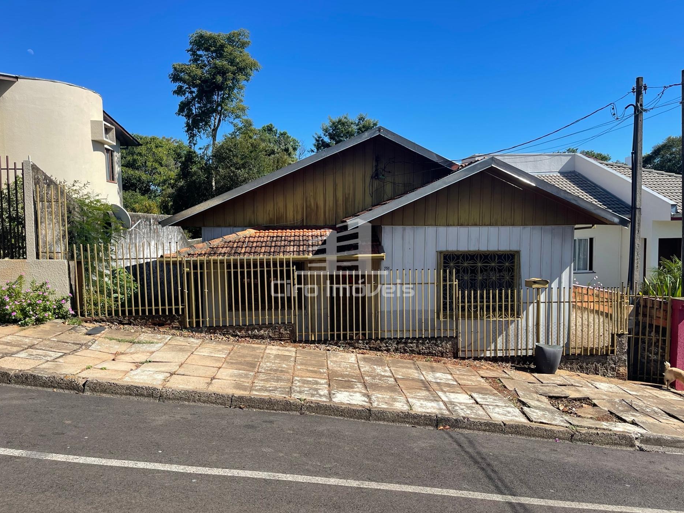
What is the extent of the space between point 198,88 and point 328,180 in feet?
49.0

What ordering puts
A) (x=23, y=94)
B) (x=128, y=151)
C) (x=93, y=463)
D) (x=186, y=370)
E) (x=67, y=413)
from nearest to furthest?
1. (x=93, y=463)
2. (x=67, y=413)
3. (x=186, y=370)
4. (x=23, y=94)
5. (x=128, y=151)

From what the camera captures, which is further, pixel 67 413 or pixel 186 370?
pixel 186 370

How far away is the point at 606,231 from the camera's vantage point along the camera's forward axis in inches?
622

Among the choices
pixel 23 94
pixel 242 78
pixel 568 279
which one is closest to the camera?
pixel 568 279

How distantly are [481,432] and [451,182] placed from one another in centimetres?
475

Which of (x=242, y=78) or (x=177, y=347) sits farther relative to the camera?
(x=242, y=78)

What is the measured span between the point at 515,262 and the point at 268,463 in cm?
676

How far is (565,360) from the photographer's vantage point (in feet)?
29.1

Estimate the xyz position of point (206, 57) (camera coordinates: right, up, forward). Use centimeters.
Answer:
(-687, 1010, 2236)

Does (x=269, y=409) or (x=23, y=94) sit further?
(x=23, y=94)

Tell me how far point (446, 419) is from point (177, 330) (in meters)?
5.05

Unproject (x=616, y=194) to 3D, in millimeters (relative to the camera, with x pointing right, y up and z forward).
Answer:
(10151, 2292, 16243)

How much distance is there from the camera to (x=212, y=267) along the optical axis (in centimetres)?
803

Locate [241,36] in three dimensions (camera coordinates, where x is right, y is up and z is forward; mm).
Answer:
(-5114, 11246, 22471)

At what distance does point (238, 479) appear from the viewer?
11.7 ft

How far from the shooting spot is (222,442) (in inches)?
166

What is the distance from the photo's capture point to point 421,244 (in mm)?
8803

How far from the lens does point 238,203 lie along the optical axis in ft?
34.4

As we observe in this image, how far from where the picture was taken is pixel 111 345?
22.1 ft

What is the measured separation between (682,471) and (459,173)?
5563 mm

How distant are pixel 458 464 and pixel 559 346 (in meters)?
4.98

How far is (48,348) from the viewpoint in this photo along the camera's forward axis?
6.19m
